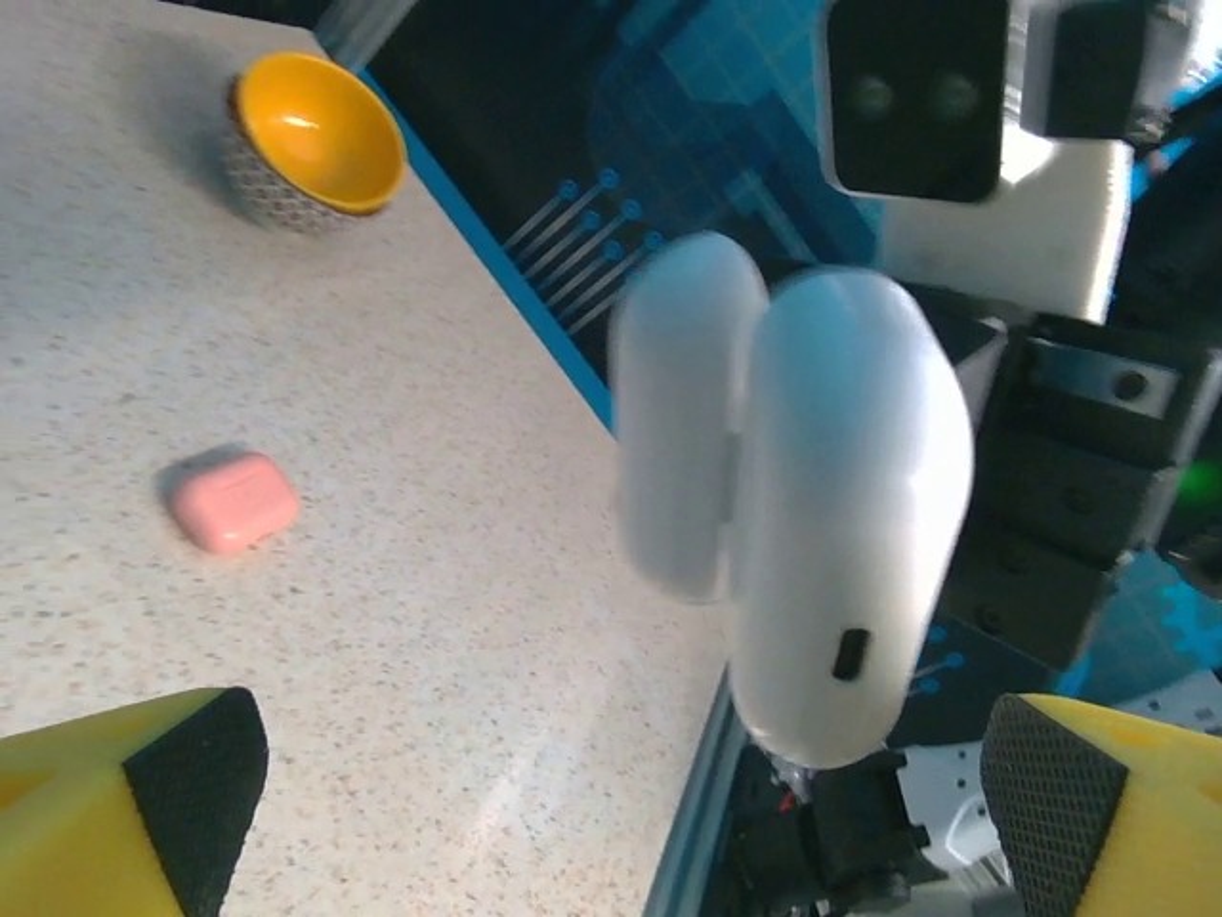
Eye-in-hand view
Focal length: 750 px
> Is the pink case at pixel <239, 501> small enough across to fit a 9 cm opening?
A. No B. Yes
B. Yes
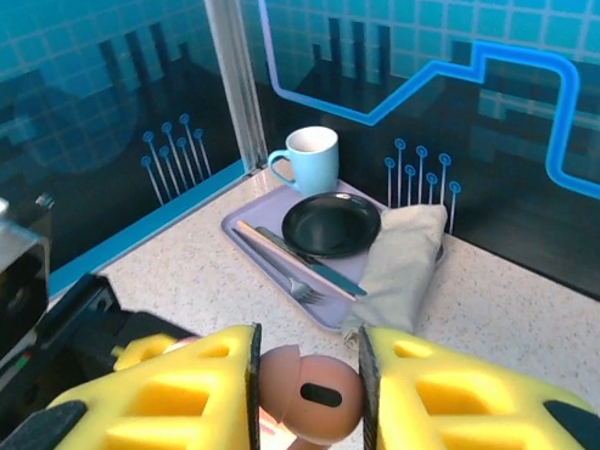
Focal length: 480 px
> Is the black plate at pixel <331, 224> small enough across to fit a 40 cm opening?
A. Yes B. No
A. Yes
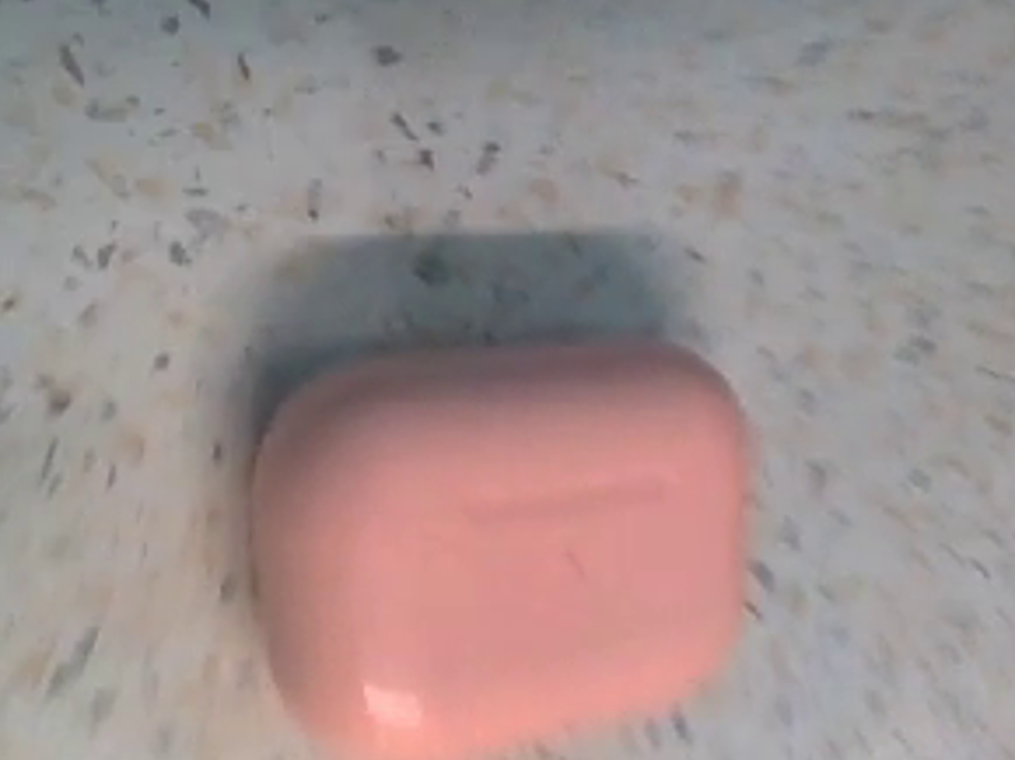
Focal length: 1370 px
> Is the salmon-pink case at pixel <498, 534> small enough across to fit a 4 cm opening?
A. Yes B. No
B. No
